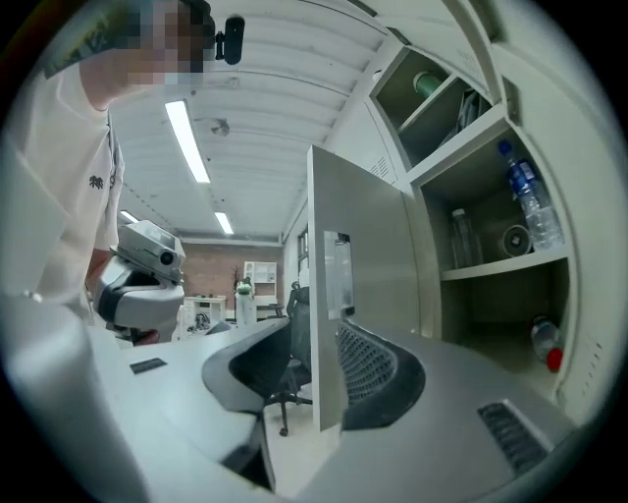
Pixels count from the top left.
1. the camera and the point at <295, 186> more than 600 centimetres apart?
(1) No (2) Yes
(1)
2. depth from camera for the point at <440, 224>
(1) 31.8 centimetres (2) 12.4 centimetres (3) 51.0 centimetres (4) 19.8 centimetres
(1)
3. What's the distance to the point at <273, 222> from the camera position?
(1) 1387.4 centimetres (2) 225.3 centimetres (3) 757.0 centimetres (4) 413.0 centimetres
(4)
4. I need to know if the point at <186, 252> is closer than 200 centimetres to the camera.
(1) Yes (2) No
(2)
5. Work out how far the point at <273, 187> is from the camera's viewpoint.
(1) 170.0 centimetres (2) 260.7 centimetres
(2)
